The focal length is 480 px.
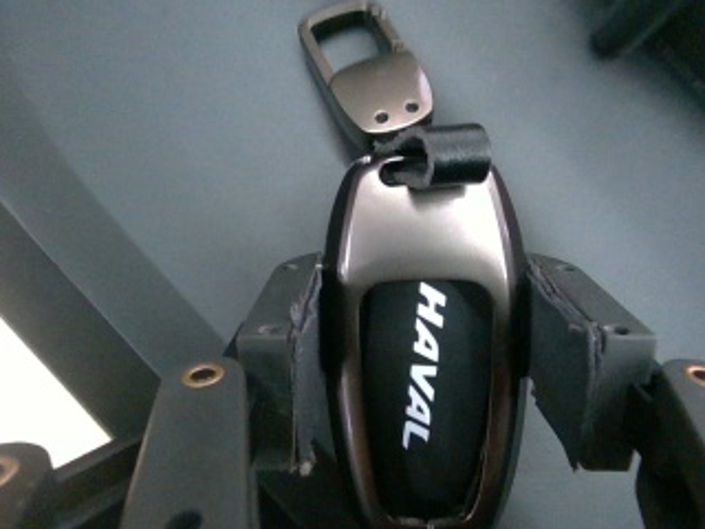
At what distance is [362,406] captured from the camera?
85 mm

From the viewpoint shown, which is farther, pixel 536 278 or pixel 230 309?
pixel 230 309

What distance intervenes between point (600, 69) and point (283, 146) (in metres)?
0.085

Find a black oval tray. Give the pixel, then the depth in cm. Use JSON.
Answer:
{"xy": [137, 133], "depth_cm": 12.2}

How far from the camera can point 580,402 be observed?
6.7 centimetres

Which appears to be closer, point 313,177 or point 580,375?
point 580,375

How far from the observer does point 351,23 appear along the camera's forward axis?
4.80 inches

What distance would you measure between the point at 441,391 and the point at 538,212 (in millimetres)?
60

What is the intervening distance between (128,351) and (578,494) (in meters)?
0.117

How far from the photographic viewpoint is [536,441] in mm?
117

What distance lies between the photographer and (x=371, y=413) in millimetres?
84

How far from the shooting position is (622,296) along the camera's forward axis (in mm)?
118

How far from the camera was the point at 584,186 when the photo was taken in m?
0.119

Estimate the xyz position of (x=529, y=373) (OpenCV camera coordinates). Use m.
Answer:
(0.032, 0.020, 0.084)

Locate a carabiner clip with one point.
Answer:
[362,51]

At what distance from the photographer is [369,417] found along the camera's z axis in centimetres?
8.5

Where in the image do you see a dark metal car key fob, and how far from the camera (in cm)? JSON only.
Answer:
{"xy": [424, 364], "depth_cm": 8.3}

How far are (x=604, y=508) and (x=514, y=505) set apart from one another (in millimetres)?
23

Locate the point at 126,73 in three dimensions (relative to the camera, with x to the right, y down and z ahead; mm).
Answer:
(-56, -48, 123)
